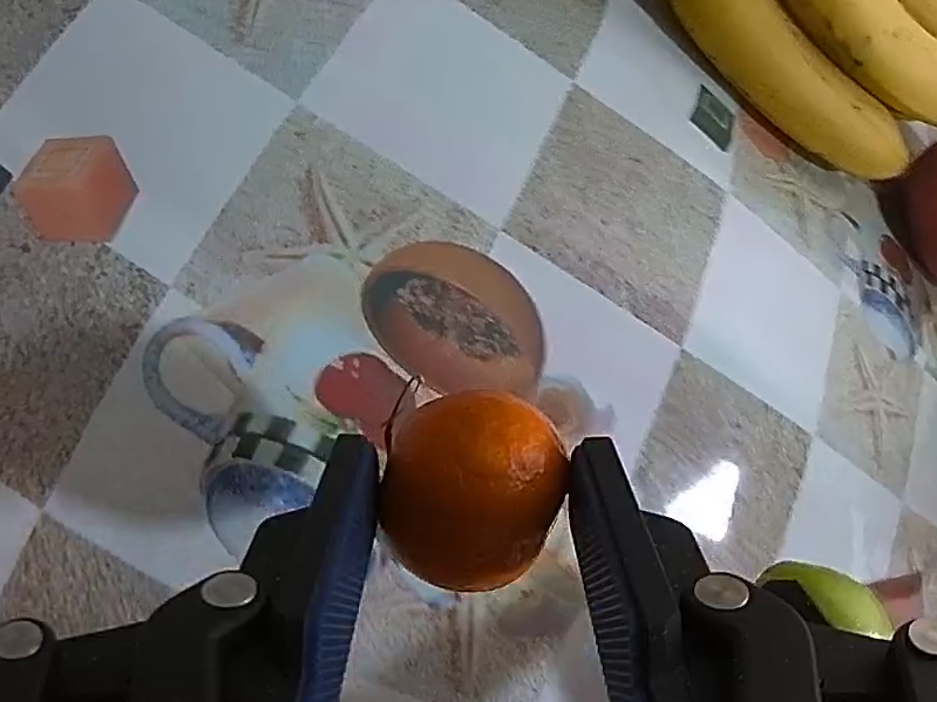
Looking at the orange near 475,478, how wide is it? Give it in centimetres. Tell me briefly. The span of the orange near 475,478 from edge to edge is 3.0 cm.
